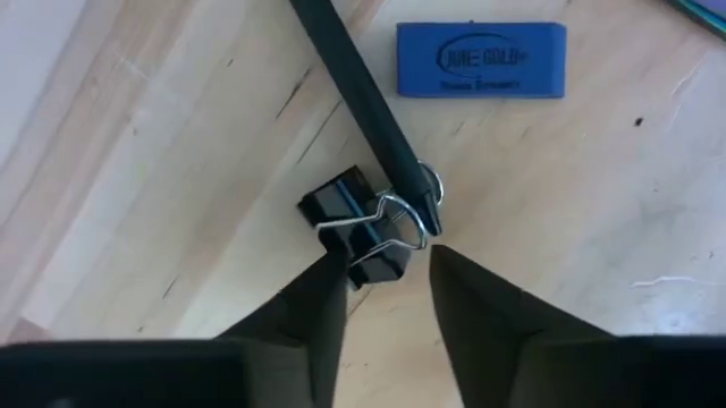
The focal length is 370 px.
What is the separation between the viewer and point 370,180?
0.11 m

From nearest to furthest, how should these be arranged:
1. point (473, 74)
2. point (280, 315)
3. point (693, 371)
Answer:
point (693, 371)
point (280, 315)
point (473, 74)

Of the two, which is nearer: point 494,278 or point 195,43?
point 494,278

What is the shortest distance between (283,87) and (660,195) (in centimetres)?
12.2

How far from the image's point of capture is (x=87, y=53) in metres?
0.10

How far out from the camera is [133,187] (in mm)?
112

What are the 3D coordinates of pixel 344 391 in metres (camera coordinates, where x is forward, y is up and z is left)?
(0.124, -0.063, 0.006)

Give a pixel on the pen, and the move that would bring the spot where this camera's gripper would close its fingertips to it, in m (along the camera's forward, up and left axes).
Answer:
(357, 78), offset (-0.007, 0.053, 0.012)

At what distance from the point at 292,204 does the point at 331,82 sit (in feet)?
0.13

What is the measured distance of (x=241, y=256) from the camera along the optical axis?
11.6cm

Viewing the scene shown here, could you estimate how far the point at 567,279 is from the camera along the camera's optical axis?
0.393 feet

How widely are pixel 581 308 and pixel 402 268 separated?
0.212ft

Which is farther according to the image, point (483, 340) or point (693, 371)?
point (483, 340)

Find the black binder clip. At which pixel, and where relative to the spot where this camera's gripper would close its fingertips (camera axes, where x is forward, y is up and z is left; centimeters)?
(362, 227), offset (-0.7, 1.2, 1.0)

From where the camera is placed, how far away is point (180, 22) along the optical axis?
10.5 centimetres

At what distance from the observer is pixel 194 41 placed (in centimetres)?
10.5

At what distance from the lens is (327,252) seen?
108 mm

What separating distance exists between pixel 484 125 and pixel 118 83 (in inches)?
4.27

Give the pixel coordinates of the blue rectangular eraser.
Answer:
(480, 59)

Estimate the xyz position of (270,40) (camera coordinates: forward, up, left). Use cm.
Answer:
(10.6, 4.7, 2.6)
